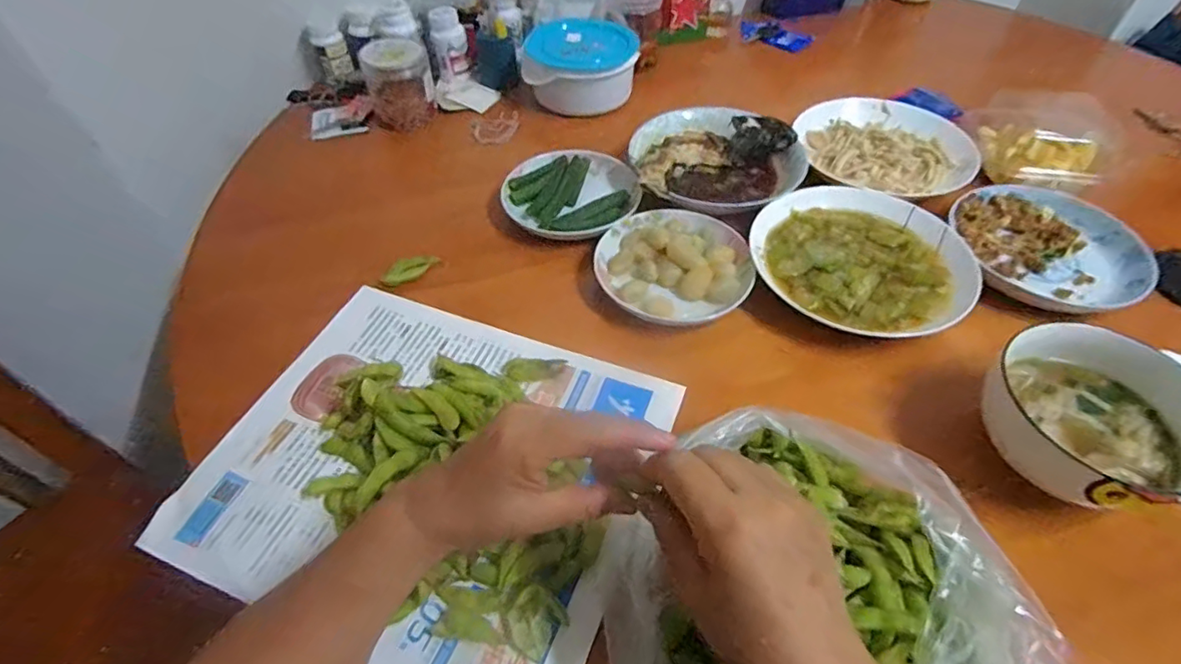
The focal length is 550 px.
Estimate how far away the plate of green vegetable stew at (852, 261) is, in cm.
54.9
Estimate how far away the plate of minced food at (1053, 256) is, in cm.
55.6
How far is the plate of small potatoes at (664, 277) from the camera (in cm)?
55.1
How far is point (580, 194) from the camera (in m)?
0.613
